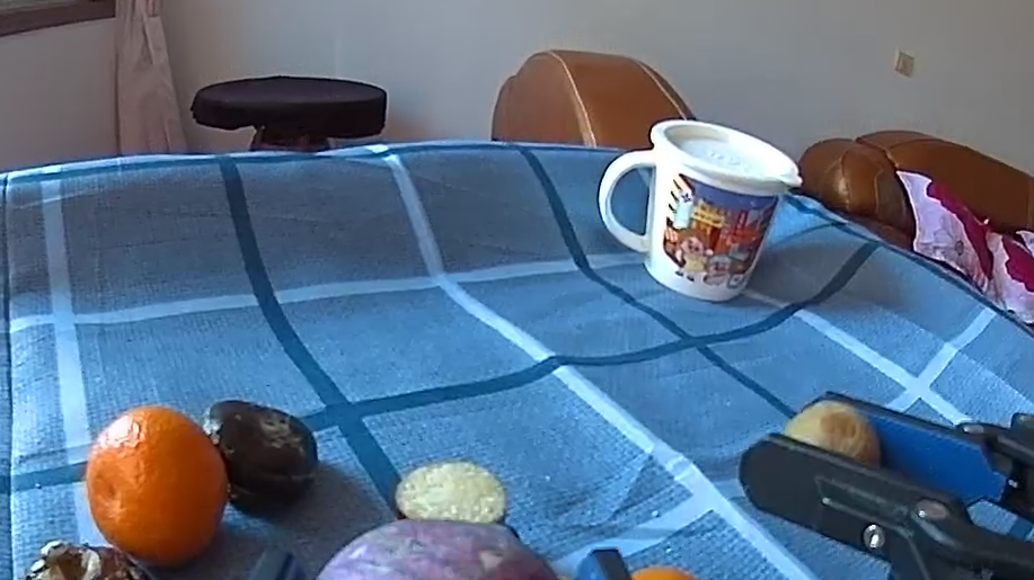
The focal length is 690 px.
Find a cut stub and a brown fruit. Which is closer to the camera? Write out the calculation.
Cut stub: pixel (448, 491), depth: about 20.1 cm
Brown fruit: pixel (832, 433), depth: about 14.2 cm
Compare the depths: 14.2 < 20.1
Closer: brown fruit
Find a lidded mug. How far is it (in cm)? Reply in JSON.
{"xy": [704, 222], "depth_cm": 39.1}
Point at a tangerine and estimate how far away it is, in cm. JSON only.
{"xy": [155, 482], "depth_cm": 17.9}
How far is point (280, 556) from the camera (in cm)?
10.9
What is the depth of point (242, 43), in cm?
218.0
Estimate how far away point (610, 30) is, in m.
2.14
